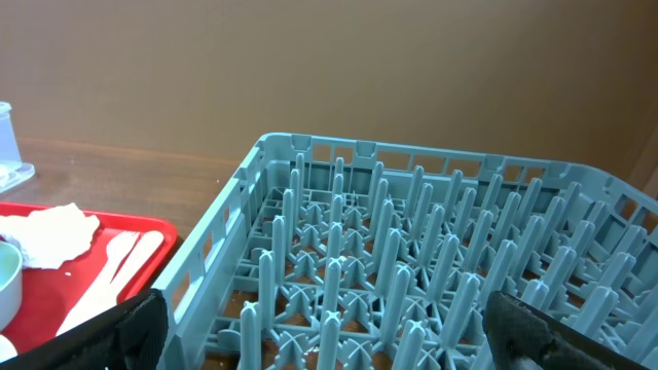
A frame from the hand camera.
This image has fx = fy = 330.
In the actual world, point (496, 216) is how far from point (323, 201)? around 24.5 cm
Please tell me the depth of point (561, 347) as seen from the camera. around 6.5 cm
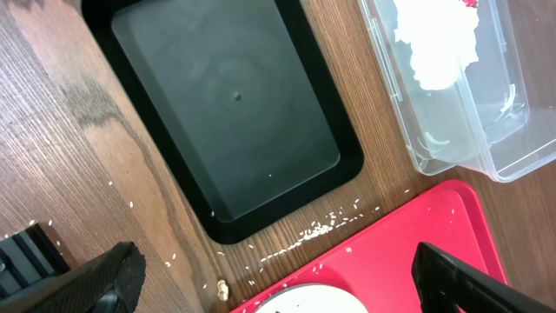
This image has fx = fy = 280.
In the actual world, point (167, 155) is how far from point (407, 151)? around 29.5 cm
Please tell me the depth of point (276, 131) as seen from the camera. around 32.5 cm
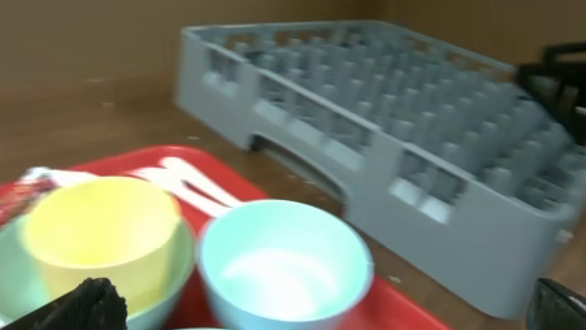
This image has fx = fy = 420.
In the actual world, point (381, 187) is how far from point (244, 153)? around 18.1 cm
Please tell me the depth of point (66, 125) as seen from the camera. around 48.9 cm
